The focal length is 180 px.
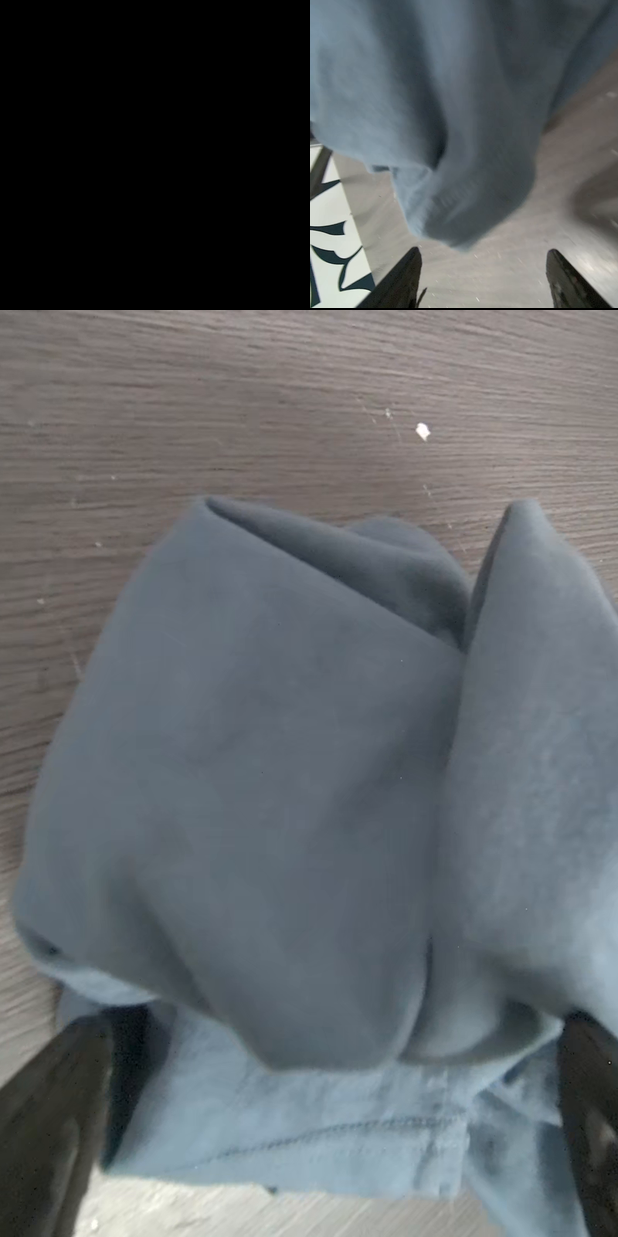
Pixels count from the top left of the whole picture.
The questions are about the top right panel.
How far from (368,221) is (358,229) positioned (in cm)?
18.0

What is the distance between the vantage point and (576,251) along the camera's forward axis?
100mm

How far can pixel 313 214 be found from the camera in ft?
2.18

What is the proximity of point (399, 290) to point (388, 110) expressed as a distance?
6.3 centimetres

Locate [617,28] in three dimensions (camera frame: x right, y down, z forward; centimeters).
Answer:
(6.2, -4.8, 6.8)

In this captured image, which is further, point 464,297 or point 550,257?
point 464,297

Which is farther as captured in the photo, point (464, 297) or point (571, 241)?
point (464, 297)

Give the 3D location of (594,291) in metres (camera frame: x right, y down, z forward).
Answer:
(0.046, 0.046, 0.061)

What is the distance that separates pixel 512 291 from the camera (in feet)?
0.48

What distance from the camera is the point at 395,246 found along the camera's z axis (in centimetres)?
37.1

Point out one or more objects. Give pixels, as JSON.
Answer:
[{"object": "shirt", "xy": [458, 209]}]

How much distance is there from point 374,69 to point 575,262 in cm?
13.3

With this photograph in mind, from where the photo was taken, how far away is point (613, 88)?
73mm

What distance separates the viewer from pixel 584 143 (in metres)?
0.09

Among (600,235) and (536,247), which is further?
(536,247)

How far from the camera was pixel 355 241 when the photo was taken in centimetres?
69.2

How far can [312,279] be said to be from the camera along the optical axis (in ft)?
1.99
